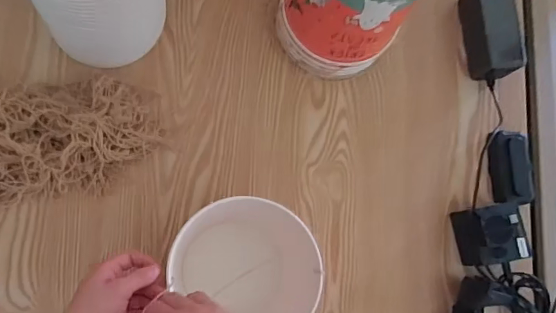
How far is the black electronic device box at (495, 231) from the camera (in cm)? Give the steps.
Endpoints: (455, 242), (524, 228)
True size: about 9.5 cm
Size in pixels = sqrt((524 - 455)^2 + (242 - 228)^2) = 70 px
Focal length: about 450 px
Depth = focal length * true size / size in pixels = 450 * 9.5 / 70 = 61.1 cm
